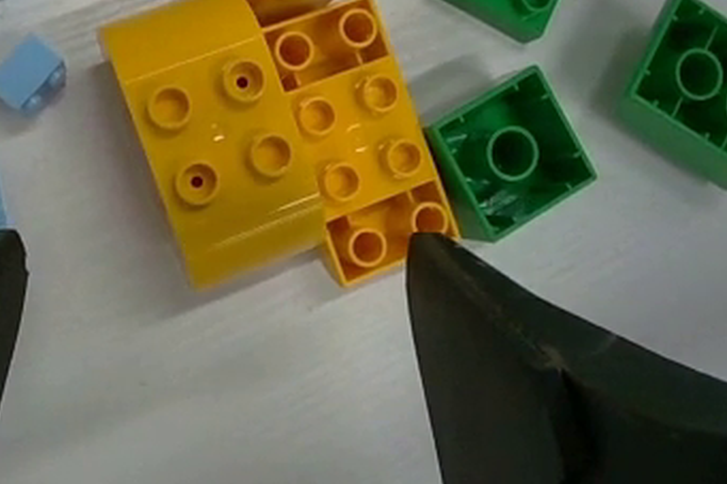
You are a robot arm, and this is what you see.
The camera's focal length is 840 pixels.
Moving the long green brick at 715,99 only sideways to close the gap with the yellow brick at 227,156, does it go right or left? -> left
To bring the long green brick at 715,99 and the gripper together by moving only the gripper, which way should it go in the camera view: right or left? -> right
